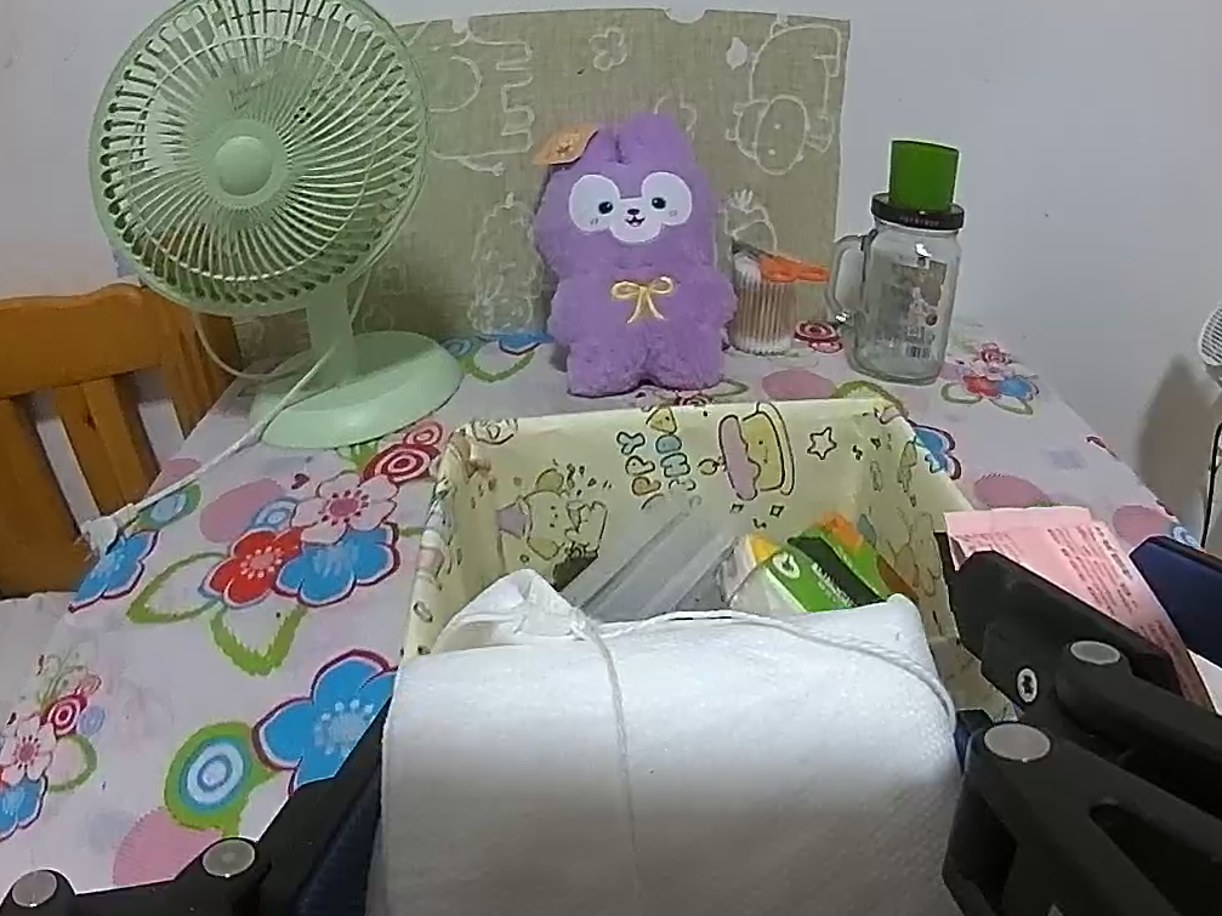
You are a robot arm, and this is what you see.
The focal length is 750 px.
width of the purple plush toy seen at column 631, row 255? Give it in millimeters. about 127 millimeters
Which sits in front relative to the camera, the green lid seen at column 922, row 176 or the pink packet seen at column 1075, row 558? the pink packet
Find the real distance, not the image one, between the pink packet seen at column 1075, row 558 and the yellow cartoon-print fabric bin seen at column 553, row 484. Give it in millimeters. about 228 millimeters
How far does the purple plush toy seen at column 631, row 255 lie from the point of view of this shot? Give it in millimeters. about 510 millimeters
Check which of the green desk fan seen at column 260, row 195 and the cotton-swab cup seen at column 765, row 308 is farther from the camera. the cotton-swab cup
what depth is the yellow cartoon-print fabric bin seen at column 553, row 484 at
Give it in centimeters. about 31.9 centimeters
